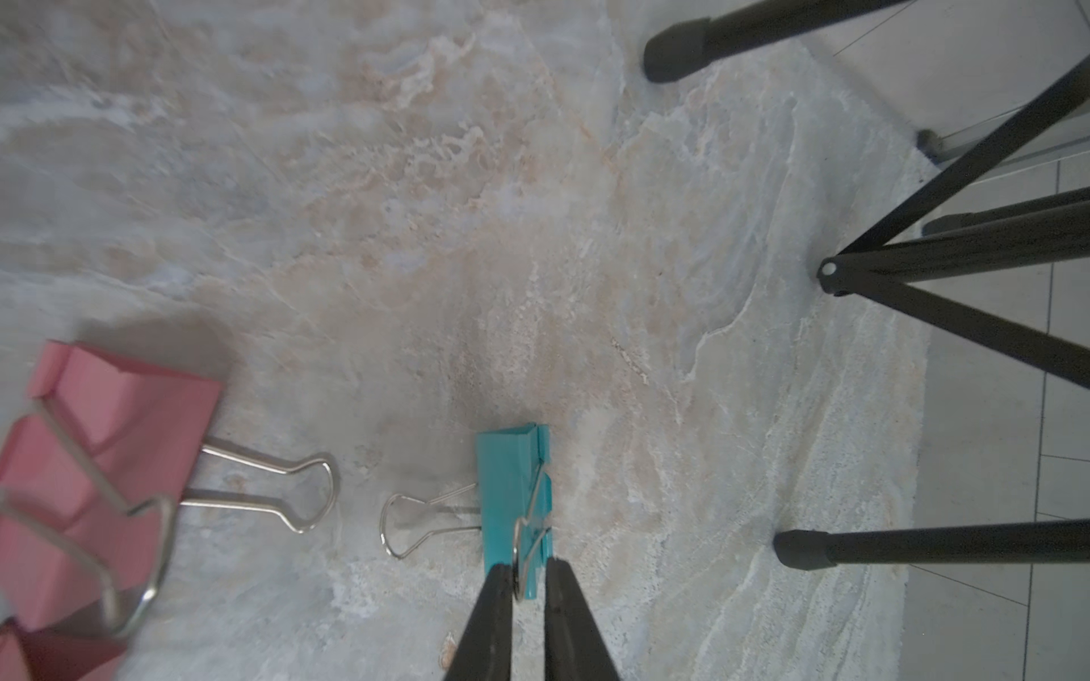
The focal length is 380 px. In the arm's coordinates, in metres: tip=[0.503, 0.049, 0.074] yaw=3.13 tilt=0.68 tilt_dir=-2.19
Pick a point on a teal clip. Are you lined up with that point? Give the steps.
Teal clip: pixel (512, 489)
Where the gripper would land if it went straight down: (482, 527)
Error right in the picture ≈ 0.008 m
Error up in the picture ≈ 0.013 m
Picture right, in the arm's axes = (cos(yaw), sin(yaw)) = (cos(3.13), sin(3.13)) = (-1.000, 0.012)
Picture up, in the arm's axes = (-sin(yaw), cos(yaw)) = (-0.012, -1.000)
Move = error right · picture right + error up · picture up = 0.008 · (-1.000, 0.012) + 0.013 · (-0.012, -1.000) = (-0.008, -0.013) m
Goal = tip + move = (0.503, 0.049) + (-0.008, -0.013) = (0.495, 0.036) m
Length of the move = √((-0.008)² + (-0.013)²) = 0.015 m
Lined up (within 0.02 m)? 0.015 < 0.02, so yes
